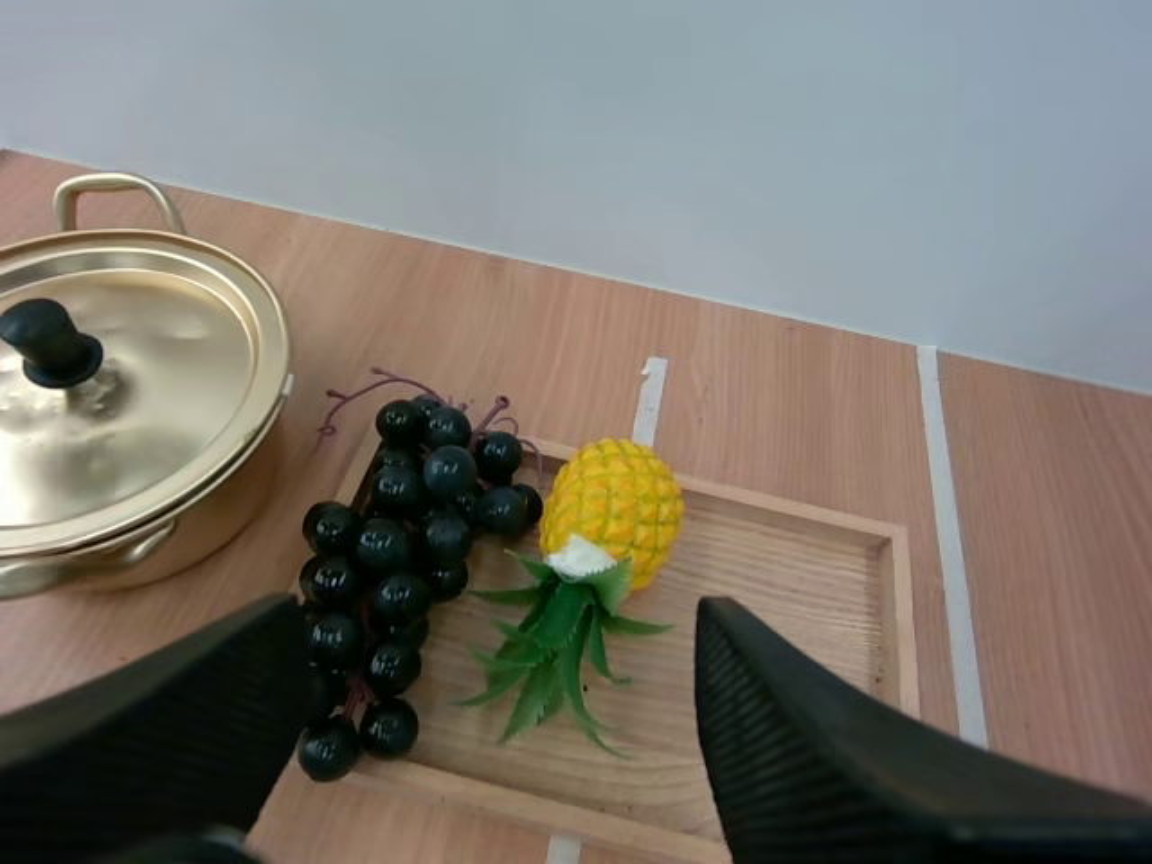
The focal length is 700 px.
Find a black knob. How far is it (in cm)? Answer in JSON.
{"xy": [62, 355], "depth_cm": 26.3}
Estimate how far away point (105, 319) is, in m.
0.293
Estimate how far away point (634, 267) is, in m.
0.433
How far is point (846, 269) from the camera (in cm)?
40.2
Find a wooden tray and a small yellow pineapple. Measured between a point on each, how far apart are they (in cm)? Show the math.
Wooden tray: pixel (821, 575), depth ≈ 32.6 cm
Small yellow pineapple: pixel (614, 495), depth ≈ 27.3 cm
Offset across the image ≈ 10.8 cm
Depth offset = 32.6 − 27.3 = 5.3 cm
Total distance = √(offset across the image² + depth offset²) = √(10.8² + 5.3²) = 12.0 cm
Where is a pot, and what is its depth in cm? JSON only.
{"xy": [146, 382], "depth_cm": 27.8}
